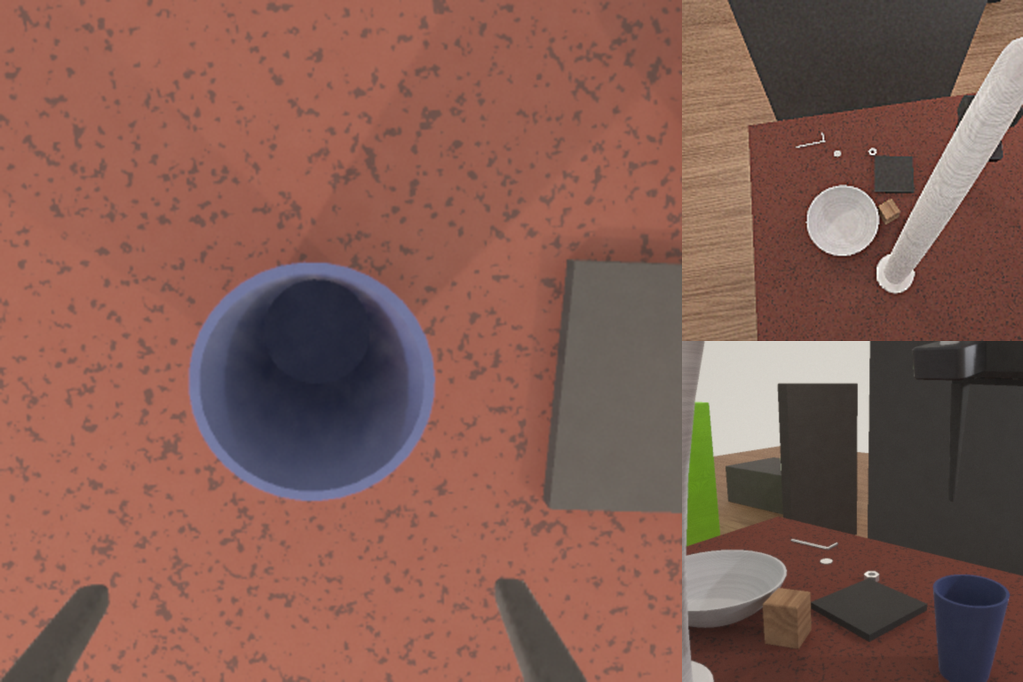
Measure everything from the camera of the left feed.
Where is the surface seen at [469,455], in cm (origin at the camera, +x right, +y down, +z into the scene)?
(5.6, 5.0, 29.8)

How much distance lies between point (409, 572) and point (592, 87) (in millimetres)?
217

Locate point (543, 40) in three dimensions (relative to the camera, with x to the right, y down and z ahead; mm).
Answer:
(78, -116, 266)

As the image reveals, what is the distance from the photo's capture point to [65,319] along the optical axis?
283 mm

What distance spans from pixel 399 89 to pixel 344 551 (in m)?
0.196

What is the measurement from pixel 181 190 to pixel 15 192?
0.066 metres

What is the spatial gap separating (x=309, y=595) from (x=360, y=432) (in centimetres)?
11.5

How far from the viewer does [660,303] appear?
0.909ft

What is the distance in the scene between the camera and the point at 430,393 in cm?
19.9

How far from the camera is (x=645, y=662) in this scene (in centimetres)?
31.9

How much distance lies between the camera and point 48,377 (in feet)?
0.945

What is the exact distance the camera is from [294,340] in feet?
0.927

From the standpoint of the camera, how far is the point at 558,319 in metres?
0.287

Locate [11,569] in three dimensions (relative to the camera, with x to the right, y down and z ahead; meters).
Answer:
(-0.146, 0.101, 0.304)

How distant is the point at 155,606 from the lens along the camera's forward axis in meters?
0.309

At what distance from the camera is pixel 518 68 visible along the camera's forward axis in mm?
268

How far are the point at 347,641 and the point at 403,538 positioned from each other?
56 mm
